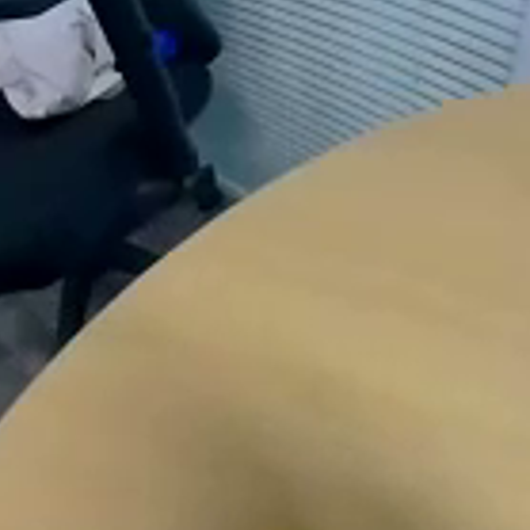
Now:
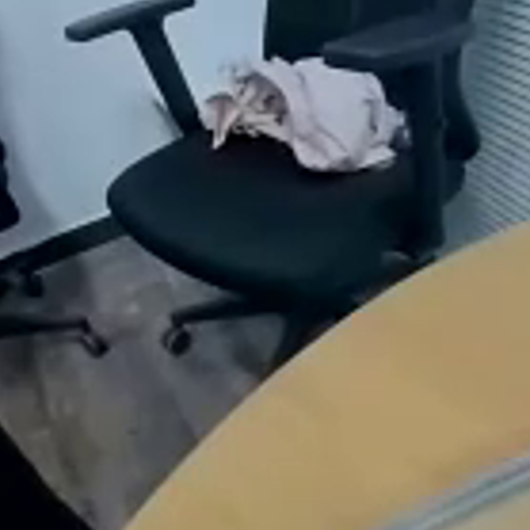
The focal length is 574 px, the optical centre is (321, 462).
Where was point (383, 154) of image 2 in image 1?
[109, 80]
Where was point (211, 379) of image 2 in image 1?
[1, 366]
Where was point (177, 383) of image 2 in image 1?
out of view
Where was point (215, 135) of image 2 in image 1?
out of view
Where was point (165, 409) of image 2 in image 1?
out of view
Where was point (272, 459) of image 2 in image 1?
out of view
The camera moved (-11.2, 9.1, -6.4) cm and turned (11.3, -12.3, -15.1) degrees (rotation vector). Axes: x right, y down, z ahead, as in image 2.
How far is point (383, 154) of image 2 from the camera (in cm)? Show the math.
In image 1: (109, 80)
Lens distortion: too large to triangulate
Depth ≈ 93.3 cm
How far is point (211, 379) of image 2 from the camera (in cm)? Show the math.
In image 1: (1, 366)
Lens distortion: too large to triangulate
Depth ≈ 129.3 cm
